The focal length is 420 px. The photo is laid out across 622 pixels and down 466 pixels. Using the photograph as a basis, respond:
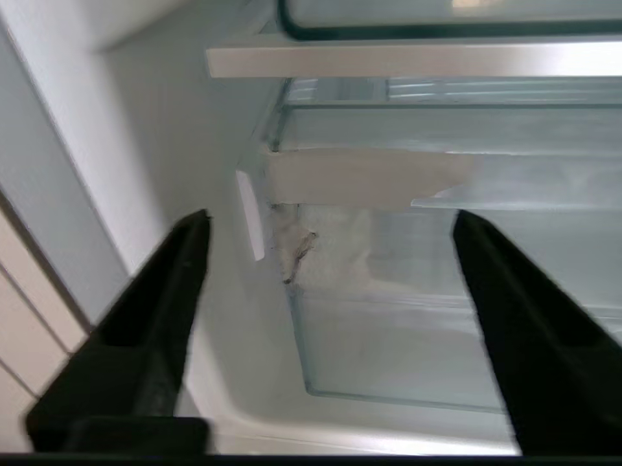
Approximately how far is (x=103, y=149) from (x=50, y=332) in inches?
6.10

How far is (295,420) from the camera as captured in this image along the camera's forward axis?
0.700 ft

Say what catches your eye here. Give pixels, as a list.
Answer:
- fridge drawer (466, 310)

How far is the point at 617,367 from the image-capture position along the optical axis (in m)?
0.076

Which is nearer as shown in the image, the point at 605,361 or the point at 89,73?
the point at 605,361

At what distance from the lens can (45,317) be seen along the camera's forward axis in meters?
0.218

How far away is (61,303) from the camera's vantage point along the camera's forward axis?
0.694 ft

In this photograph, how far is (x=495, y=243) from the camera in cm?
11.0

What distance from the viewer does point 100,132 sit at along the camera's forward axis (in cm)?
11.6

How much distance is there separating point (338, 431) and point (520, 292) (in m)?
0.147

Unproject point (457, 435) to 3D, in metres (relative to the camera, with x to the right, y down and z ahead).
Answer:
(0.072, 0.100, 0.209)

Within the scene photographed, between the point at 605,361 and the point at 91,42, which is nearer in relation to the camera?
the point at 605,361

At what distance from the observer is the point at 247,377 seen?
0.702 feet

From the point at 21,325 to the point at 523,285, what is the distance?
0.243m

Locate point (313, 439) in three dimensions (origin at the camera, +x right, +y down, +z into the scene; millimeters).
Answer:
(1, 105, 213)

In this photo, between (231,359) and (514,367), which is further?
(231,359)

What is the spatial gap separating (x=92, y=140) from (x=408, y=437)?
0.190 m

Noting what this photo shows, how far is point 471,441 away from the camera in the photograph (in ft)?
0.681
